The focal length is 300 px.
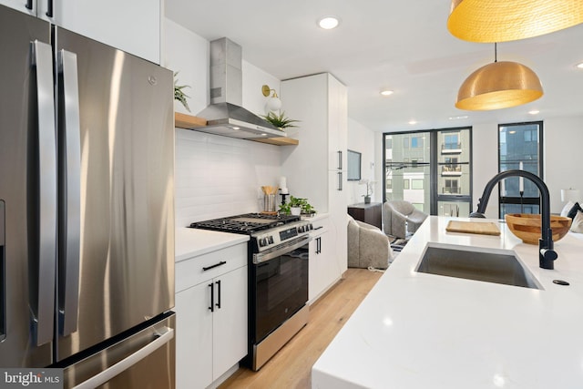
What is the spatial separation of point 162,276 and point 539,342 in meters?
1.26

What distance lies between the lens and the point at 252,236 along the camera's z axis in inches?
79.1

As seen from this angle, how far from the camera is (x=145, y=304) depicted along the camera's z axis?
1220 millimetres

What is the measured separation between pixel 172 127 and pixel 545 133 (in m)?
7.11

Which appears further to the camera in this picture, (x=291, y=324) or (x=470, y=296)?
(x=291, y=324)

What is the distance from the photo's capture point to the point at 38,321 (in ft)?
2.89

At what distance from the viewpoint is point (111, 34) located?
1.17 meters

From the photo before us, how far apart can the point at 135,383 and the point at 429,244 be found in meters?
1.52

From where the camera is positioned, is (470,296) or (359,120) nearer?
(470,296)

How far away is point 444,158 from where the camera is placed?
690 cm

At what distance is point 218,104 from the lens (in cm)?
248

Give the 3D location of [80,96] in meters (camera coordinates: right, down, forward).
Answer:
(-0.69, -0.32, 0.98)

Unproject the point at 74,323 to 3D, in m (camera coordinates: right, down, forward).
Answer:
(-0.70, 0.42, 0.97)

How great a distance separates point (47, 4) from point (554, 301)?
5.86ft

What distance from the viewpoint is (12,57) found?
83 centimetres

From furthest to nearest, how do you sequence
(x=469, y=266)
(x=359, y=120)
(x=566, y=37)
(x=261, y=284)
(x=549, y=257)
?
(x=359, y=120) → (x=566, y=37) → (x=261, y=284) → (x=469, y=266) → (x=549, y=257)

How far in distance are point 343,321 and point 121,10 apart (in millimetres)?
2723

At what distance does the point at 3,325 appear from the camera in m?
0.83

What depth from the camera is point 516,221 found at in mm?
1591

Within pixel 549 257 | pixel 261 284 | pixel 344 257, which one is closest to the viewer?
pixel 549 257

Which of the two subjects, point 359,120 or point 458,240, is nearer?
point 458,240

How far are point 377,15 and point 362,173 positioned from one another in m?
4.58

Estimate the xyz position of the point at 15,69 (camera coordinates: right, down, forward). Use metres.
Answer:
(-0.77, -0.35, 0.84)
